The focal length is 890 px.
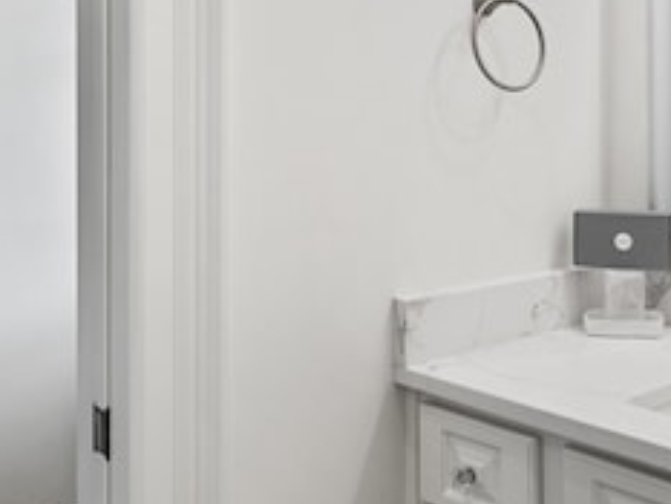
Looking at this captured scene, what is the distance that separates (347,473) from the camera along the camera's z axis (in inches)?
54.8

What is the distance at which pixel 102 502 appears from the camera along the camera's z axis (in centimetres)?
127

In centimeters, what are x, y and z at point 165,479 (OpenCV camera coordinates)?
(-20, 28, 123)

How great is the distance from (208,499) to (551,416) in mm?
457

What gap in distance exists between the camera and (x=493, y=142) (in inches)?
59.1

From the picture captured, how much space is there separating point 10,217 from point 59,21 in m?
0.53

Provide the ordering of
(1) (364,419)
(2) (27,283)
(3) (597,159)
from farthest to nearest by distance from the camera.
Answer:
1. (2) (27,283)
2. (3) (597,159)
3. (1) (364,419)

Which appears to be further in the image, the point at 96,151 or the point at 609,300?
the point at 609,300

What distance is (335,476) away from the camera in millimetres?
1380

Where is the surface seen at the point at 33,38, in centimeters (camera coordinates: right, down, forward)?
(-77, -57, 241)

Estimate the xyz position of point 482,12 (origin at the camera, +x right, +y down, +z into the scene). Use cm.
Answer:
(25, -40, 144)

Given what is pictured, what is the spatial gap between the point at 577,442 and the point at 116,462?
0.58 meters

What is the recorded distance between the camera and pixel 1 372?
2497 mm

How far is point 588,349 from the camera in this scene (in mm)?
1485

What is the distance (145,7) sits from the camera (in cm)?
113

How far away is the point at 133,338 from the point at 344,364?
32 cm

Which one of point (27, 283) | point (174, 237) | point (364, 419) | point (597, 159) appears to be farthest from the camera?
point (27, 283)

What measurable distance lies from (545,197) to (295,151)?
55cm

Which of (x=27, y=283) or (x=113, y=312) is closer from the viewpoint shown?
(x=113, y=312)

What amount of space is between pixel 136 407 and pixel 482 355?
54 centimetres

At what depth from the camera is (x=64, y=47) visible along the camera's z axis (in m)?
2.47

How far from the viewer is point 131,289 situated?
117 centimetres
